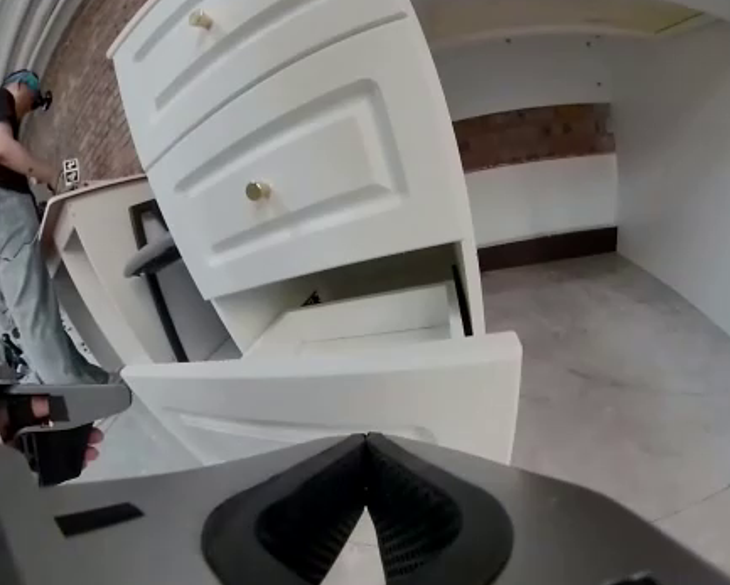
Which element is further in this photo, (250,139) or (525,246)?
(525,246)

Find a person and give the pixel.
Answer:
(2, 203)

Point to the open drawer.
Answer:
[349,385]

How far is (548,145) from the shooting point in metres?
0.65

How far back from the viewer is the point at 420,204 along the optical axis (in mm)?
232

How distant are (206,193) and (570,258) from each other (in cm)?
101.9

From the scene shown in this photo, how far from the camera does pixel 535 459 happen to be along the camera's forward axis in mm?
280

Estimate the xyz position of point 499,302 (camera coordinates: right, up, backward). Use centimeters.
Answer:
(38.1, -2.5, -66.9)

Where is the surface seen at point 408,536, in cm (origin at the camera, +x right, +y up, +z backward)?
(1.6, -8.9, -6.9)

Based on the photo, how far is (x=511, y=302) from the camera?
0.65 metres

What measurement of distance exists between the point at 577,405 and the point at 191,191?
655 millimetres

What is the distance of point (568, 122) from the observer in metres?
0.60

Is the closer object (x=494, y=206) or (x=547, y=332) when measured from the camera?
(x=547, y=332)

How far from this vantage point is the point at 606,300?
0.50 m

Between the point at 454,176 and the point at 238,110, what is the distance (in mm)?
234

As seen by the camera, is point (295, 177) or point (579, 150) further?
point (579, 150)

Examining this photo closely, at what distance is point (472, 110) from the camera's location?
65.8 cm

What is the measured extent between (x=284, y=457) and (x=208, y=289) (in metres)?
0.34

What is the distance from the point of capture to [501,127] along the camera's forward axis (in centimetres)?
67.5
